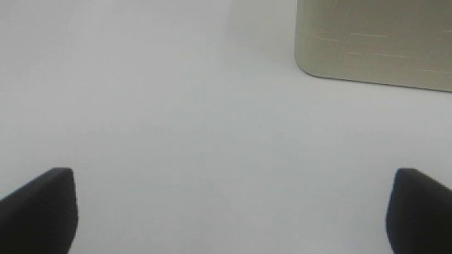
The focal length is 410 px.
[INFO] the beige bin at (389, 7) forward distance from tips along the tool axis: 0.27 m.
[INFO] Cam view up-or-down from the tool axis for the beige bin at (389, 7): Up.
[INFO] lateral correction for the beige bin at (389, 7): Right.
